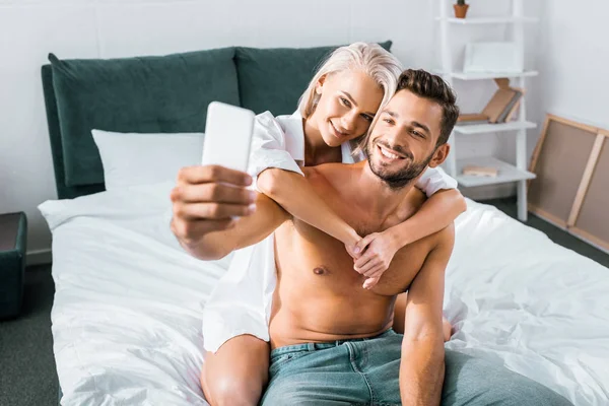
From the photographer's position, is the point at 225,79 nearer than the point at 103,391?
No

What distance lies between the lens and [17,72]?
3.18 meters

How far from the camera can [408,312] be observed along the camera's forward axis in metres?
1.67

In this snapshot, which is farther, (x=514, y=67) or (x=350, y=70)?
(x=514, y=67)

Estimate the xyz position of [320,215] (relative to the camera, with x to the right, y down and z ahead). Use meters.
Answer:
(0.04, 0.03, 1.56)

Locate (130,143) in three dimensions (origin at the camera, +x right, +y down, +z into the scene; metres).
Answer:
(-0.74, -0.25, 2.96)

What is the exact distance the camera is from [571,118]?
405 cm

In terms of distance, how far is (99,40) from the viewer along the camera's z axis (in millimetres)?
3281

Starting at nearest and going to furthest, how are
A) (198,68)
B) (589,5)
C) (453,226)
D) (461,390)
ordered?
(461,390)
(453,226)
(198,68)
(589,5)

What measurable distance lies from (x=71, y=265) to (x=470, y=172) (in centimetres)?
241

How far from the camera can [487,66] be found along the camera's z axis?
12.9ft

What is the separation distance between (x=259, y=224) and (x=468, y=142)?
3.02 metres

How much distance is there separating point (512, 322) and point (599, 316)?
25 cm

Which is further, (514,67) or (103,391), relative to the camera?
(514,67)

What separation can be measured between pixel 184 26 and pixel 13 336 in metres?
1.64

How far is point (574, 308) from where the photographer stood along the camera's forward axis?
2066mm

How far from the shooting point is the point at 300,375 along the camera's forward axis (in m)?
1.58

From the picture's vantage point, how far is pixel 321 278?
5.60ft

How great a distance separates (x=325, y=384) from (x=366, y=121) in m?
0.67

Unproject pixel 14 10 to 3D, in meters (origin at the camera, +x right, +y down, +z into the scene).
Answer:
(-1.30, -0.86, 3.10)

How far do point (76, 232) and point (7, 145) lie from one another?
89 centimetres

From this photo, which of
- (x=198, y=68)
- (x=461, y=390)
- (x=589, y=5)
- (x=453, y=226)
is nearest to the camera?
(x=461, y=390)

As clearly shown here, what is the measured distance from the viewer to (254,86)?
10.8 ft
